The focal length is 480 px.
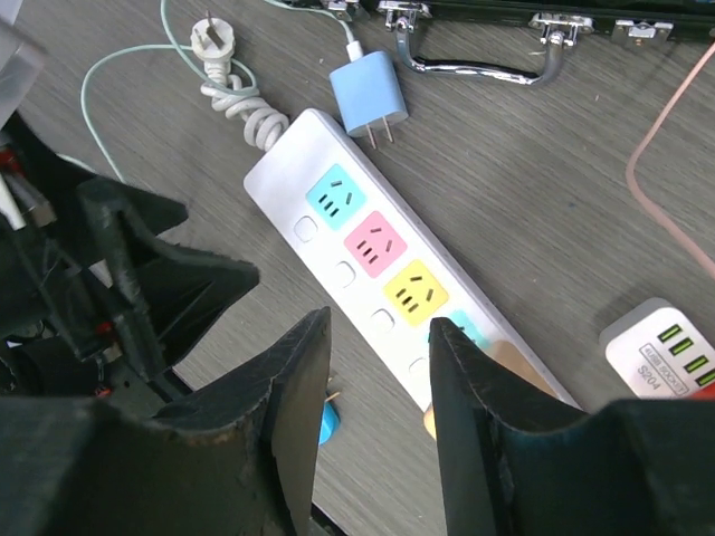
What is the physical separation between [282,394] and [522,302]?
0.865 feet

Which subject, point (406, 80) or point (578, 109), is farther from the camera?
point (406, 80)

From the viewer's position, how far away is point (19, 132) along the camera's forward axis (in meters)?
0.24

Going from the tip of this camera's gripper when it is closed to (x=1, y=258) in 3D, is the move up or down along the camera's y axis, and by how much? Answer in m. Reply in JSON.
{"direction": "up", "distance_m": 0.021}

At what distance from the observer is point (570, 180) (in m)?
0.30

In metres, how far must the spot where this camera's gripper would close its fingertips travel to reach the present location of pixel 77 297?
0.15

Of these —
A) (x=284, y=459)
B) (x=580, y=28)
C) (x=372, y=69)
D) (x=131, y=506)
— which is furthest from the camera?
(x=372, y=69)

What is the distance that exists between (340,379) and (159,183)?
0.23 metres

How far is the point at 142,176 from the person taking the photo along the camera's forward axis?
426 mm

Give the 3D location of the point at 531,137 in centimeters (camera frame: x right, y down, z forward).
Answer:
(11.3, -8.4, 30.6)

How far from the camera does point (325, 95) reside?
356 millimetres

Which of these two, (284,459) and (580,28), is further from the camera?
(580,28)

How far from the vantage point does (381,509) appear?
0.37m

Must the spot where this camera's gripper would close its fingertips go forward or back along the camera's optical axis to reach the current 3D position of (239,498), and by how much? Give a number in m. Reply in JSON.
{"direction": "back", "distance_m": 0.087}

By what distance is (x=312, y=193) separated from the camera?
1.094 ft

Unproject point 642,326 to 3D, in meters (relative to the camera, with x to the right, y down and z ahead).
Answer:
(0.163, 0.034, 0.265)

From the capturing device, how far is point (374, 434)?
368 millimetres

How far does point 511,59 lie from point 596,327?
0.596 feet

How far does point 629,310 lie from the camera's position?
0.29 metres

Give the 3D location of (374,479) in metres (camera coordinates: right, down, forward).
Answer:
(0.014, 0.164, 0.371)

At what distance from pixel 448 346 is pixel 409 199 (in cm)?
24.0

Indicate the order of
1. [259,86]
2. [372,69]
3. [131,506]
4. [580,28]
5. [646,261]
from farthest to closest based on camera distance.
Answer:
[259,86] → [372,69] → [646,261] → [580,28] → [131,506]

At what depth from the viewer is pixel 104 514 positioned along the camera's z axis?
3.9 cm

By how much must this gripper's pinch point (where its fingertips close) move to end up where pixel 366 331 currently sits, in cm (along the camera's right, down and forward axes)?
(0.0, 2.6, 18.0)

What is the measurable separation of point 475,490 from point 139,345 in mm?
197

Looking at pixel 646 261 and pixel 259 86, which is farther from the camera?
pixel 259 86
